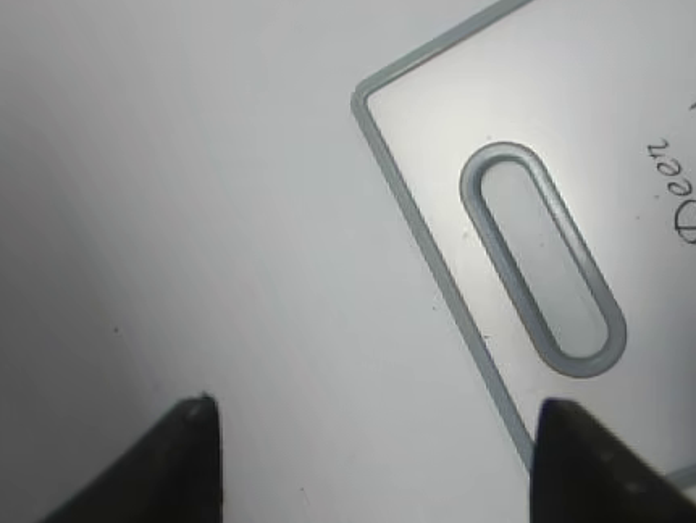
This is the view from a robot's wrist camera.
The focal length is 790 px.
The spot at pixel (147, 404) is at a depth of 16.9 inches.
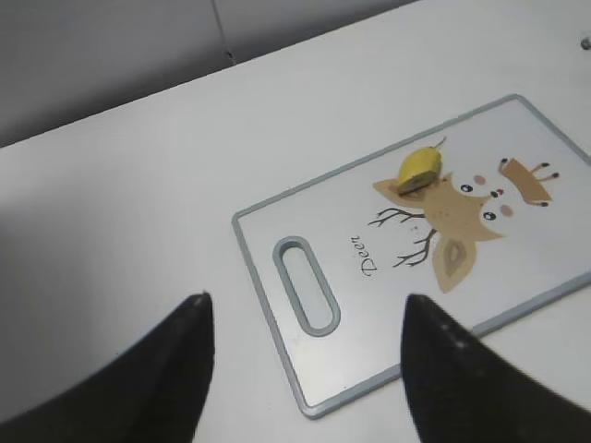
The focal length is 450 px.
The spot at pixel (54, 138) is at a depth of 24.1 inches.
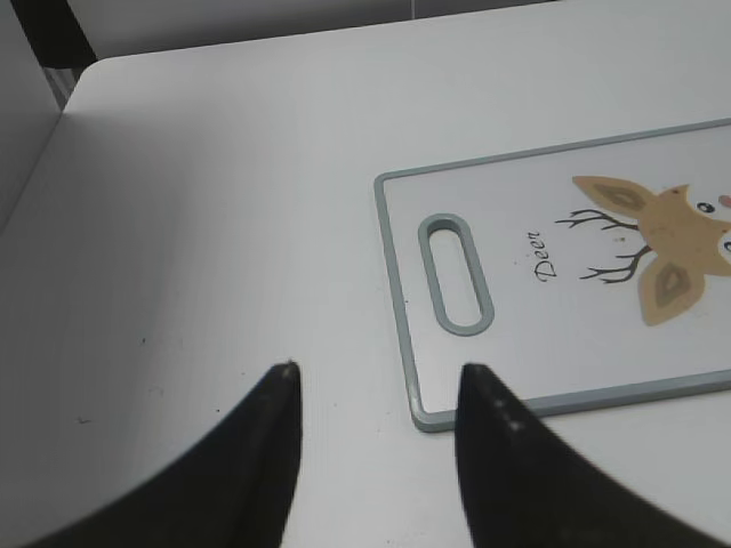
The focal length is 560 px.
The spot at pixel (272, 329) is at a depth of 15.6 inches.
